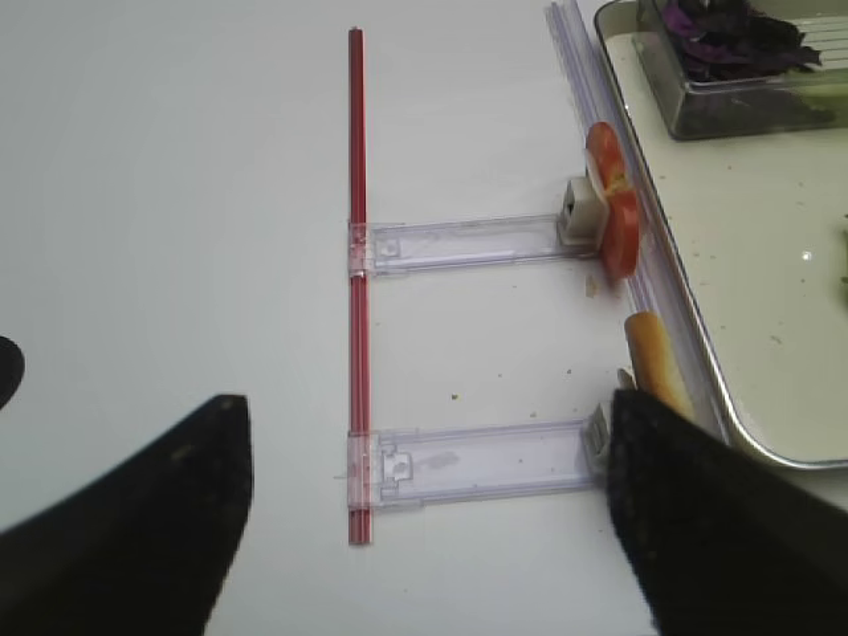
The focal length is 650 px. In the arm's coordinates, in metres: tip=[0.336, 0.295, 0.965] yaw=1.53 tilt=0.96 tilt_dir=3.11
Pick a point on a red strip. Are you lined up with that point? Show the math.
Red strip: pixel (361, 374)
Where the gripper would land if lowered vertically: (432, 603)
Error right in the picture: about -0.038 m
Error up in the picture: about 0.116 m
Picture right, in the arm's axes = (cos(yaw), sin(yaw)) = (cos(1.53), sin(1.53)) = (0.041, 0.999)
Picture up, in the arm's axes = (-sin(yaw), cos(yaw)) = (-0.999, 0.041)
Move = error right * picture right + error up * picture up = -0.038 * (0.041, 0.999) + 0.116 * (-0.999, 0.041) = (-0.117, -0.033) m
Target = tip + move = (0.336, 0.295) + (-0.117, -0.033) = (0.219, 0.262) m
Distance to move = sqrt((-0.117)^2 + (-0.033)^2) = 0.122 m
Lined up (within 0.02 m)? 0.122 >= 0.02, so no
